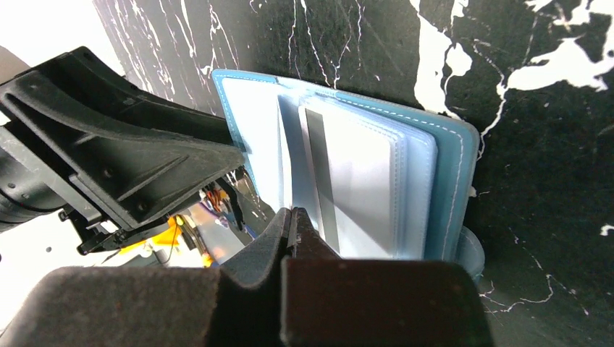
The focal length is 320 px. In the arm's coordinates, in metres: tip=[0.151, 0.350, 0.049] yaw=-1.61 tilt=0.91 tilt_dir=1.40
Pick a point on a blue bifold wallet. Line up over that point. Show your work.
Blue bifold wallet: at (359, 158)
Going straight down, the gripper lands at: (324, 193)
Offset right in the image ~ 0.018 m
Offset up in the image ~ 0.035 m
Image right, in the arm's axes = (cos(yaw), sin(yaw)) = (cos(-1.61), sin(-1.61)) = (-0.039, -0.999)
Image up, in the arm's axes = (-sin(yaw), cos(yaw)) = (0.999, -0.039)
Move = offset right * image right + offset up * image up = 0.018 * (-0.039, -0.999) + 0.035 * (0.999, -0.039) = (0.034, -0.019) m
Target = tip + move = (0.151, 0.350) + (0.034, -0.019) = (0.185, 0.331) m
Length of the move = sqrt(0.034**2 + (-0.019)**2) = 0.039 m
Lined up before the move (within 0.02 m)? 0.039 >= 0.02, so no
